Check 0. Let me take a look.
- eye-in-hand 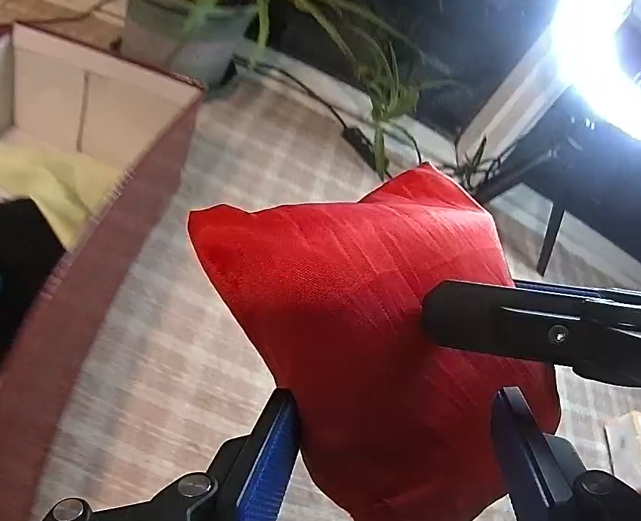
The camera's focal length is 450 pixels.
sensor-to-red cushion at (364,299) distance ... 10.4 centimeters
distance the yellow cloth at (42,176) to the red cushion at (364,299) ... 25.9 centimeters
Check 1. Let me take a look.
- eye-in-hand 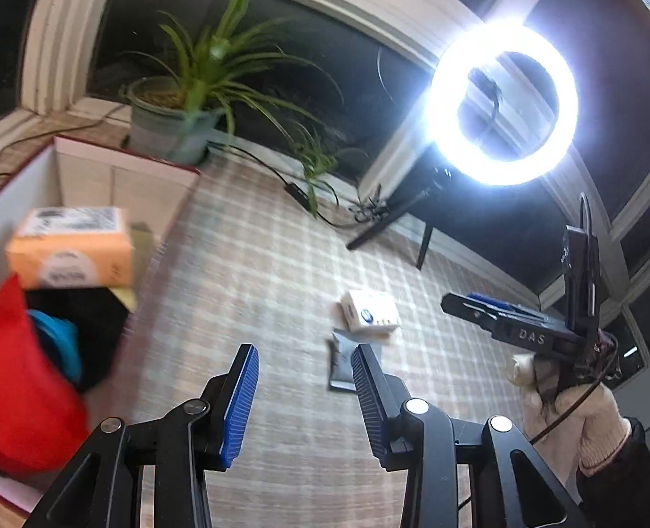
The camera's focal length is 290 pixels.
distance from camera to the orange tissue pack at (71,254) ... 14.6 centimeters
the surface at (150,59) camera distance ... 35.6 centimeters
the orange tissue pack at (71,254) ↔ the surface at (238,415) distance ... 17.5 centimeters
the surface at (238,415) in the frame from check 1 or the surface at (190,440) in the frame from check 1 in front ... The surface at (190,440) in the frame from check 1
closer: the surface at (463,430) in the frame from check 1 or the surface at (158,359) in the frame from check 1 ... The surface at (463,430) in the frame from check 1
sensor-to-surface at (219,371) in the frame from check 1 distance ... 24.4 centimeters
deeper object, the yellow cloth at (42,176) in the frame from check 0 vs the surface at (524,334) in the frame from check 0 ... The yellow cloth at (42,176) in the frame from check 0
